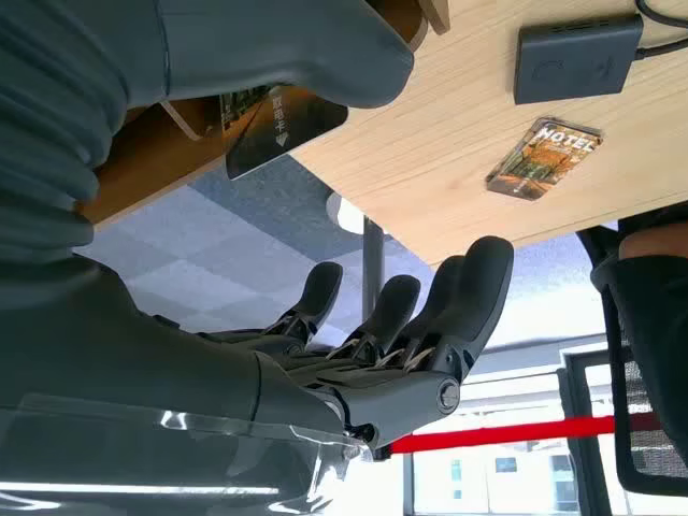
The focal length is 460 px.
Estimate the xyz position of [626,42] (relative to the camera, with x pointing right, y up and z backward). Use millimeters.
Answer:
(135, 103, -210)

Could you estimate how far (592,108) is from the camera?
26.0 cm

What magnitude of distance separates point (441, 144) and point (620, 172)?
0.417ft

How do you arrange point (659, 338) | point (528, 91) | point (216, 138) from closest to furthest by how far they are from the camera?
point (216, 138)
point (528, 91)
point (659, 338)

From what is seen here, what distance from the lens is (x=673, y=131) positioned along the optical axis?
0.27m

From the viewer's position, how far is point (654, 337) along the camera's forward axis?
1.312 ft

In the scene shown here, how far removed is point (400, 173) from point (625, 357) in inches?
16.73

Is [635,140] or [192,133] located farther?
[635,140]

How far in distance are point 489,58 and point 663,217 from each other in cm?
28.6

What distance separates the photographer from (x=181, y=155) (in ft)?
0.56

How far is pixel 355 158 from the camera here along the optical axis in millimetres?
318

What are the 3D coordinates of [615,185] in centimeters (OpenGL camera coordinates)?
(19.4, 5.2, -31.4)

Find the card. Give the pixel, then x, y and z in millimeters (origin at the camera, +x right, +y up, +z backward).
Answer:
(543, 159), at (132, 65, -297)

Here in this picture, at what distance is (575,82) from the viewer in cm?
23.4

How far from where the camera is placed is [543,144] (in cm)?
28.5

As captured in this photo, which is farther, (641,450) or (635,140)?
(641,450)

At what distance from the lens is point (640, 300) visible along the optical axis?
0.41m

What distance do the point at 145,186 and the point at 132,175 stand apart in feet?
0.05
